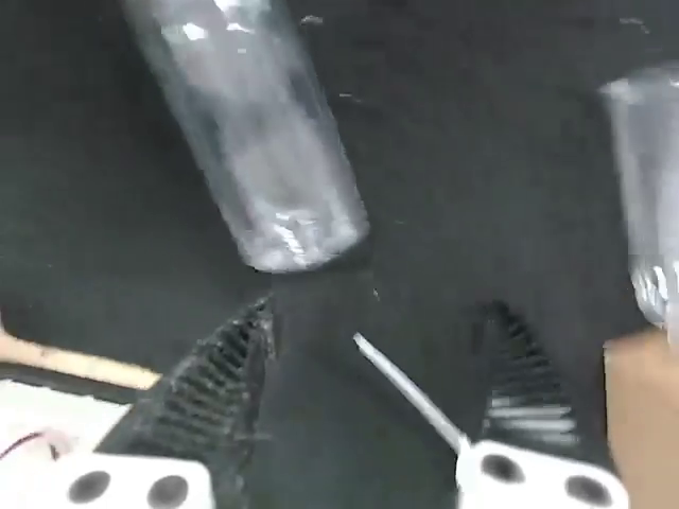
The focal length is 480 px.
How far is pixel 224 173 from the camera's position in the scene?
16.7cm

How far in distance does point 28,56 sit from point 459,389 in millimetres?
199

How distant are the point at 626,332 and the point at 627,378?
0.071 ft

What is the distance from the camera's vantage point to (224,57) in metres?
0.16

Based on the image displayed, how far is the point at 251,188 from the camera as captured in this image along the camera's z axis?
170mm

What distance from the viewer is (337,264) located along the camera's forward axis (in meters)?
0.18

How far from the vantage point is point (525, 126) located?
0.17m

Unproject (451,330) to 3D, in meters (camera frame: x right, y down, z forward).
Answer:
(0.043, 0.031, 0.197)

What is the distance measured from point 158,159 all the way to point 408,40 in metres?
0.09

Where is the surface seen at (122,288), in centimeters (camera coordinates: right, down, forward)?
(-8.2, 1.2, 17.4)

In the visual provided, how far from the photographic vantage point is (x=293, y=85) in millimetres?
162

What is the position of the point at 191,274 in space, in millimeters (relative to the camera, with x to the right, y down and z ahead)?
(-57, 7, 176)

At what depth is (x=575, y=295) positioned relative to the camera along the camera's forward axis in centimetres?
20.0

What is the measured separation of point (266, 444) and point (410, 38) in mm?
167

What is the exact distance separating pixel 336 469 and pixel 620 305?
14.1 cm

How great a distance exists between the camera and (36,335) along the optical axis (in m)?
0.17

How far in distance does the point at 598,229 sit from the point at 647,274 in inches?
1.33

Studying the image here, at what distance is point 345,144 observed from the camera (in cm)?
16.9
